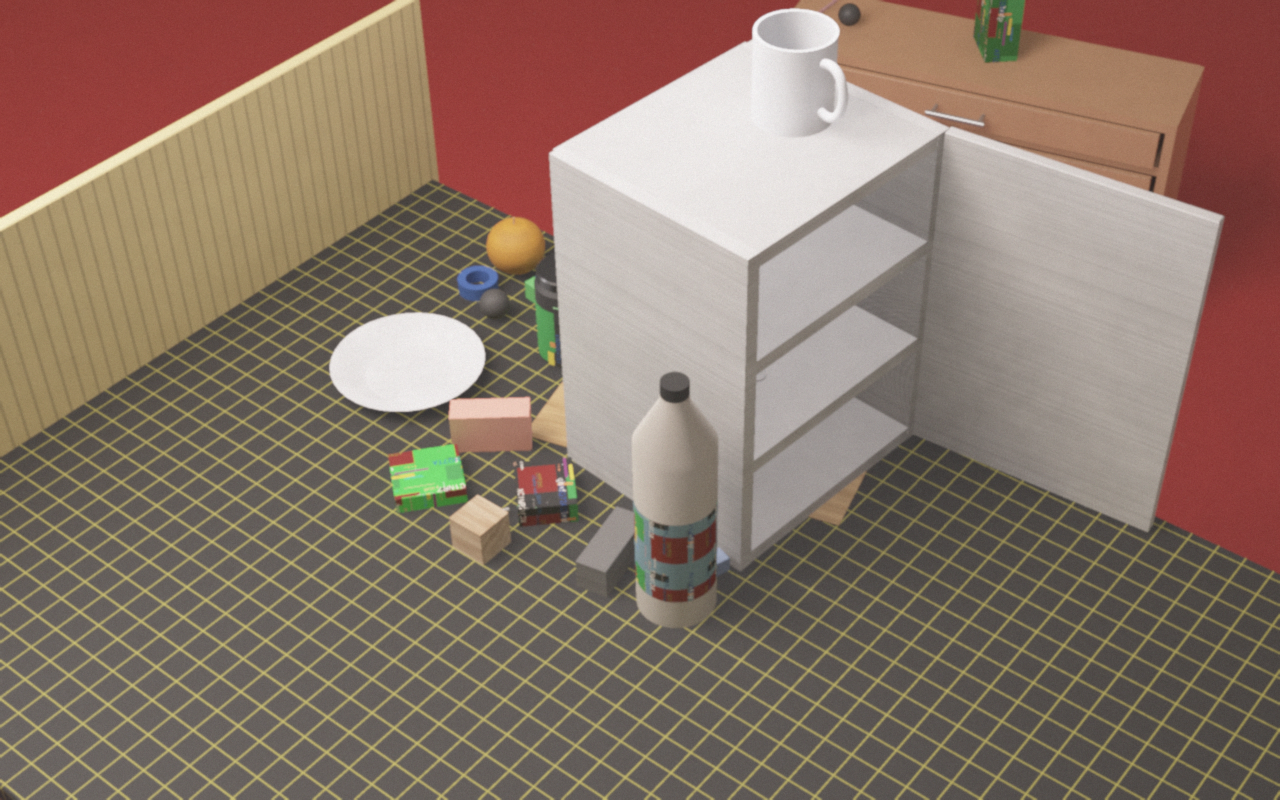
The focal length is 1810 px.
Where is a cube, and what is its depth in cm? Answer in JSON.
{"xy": [480, 530], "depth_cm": 200.0}
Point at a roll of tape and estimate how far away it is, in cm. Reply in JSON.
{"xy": [474, 277], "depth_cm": 242.0}
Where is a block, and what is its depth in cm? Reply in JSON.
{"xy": [607, 554], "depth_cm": 197.7}
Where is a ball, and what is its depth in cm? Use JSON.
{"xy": [494, 304], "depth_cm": 233.6}
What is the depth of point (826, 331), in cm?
208.3
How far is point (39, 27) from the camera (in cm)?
438.7
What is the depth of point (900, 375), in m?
2.12
